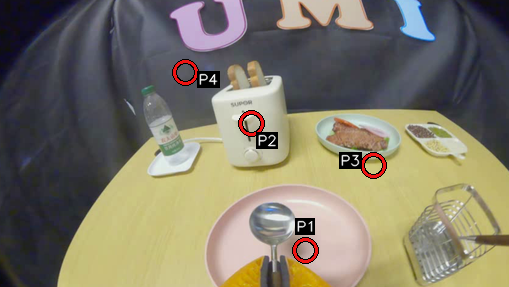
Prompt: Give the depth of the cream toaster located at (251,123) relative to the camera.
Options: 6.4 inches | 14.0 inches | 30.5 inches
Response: 14.0 inches

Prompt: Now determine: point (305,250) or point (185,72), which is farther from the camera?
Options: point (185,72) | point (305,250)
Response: point (185,72)

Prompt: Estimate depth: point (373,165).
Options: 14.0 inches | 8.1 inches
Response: 14.0 inches

